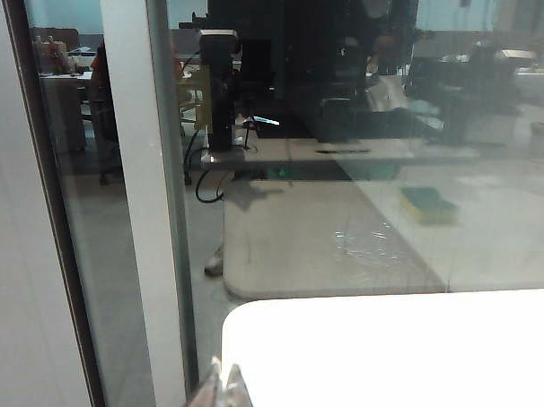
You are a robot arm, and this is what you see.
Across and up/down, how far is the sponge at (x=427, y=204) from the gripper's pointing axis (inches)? right: 7.5; down: 5.3
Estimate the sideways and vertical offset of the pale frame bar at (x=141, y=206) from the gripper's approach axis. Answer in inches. left: 3.9; down: 3.3
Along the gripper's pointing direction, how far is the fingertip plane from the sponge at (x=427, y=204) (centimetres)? 34.9
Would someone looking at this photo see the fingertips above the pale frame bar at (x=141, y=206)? no
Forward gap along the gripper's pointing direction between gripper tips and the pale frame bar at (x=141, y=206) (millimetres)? 247
